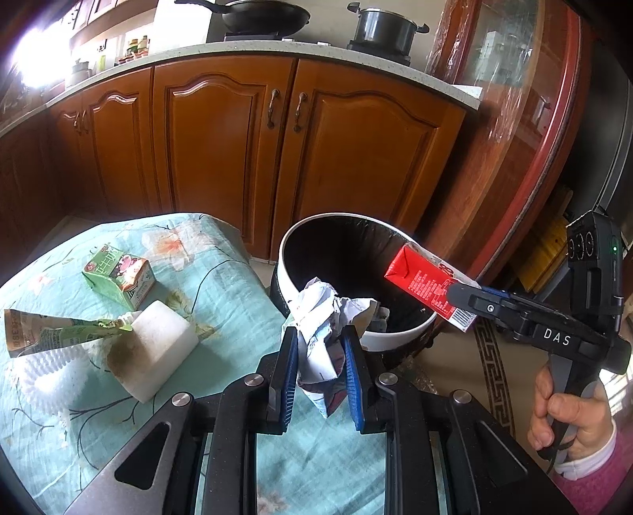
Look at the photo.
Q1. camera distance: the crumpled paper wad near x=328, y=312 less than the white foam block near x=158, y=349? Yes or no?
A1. yes

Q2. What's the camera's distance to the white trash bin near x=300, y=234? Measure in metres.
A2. 0.314 metres

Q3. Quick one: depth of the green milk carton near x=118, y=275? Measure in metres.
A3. 0.194 metres

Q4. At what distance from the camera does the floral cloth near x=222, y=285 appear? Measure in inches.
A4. 9.6 inches

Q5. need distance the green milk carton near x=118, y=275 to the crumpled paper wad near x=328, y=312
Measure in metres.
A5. 0.228 metres

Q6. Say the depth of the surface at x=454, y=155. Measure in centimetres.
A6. 71.3 centimetres

